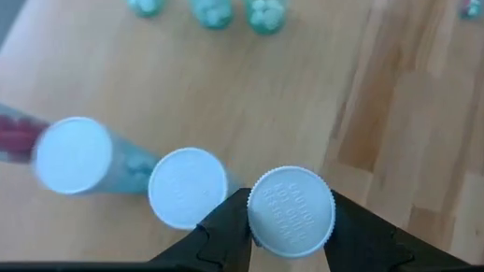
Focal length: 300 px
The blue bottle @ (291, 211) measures 1.0 inches across.
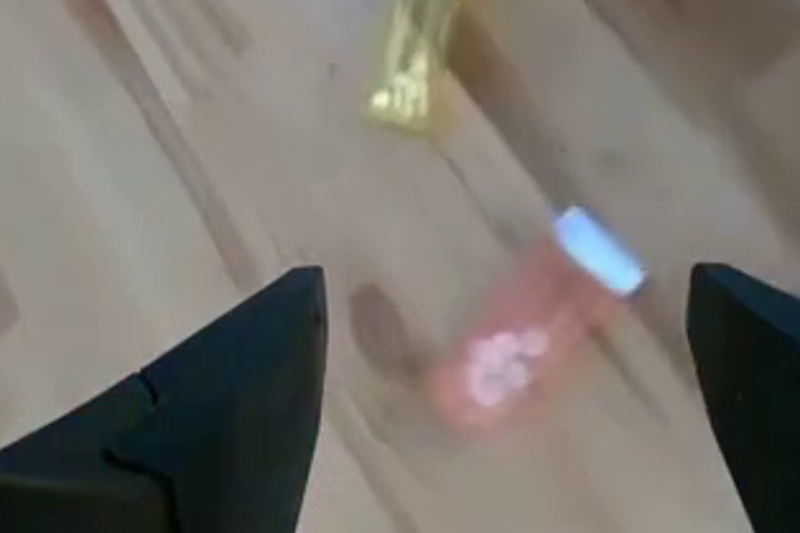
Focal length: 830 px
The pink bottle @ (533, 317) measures 1.1 inches across.
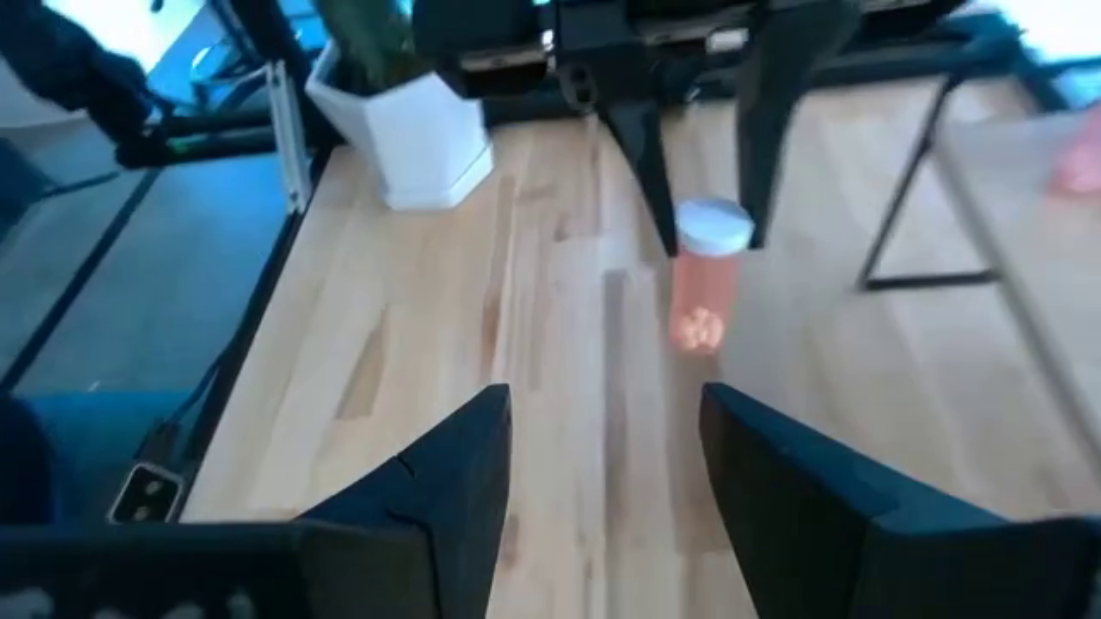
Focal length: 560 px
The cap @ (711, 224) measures 1.0 inches across.
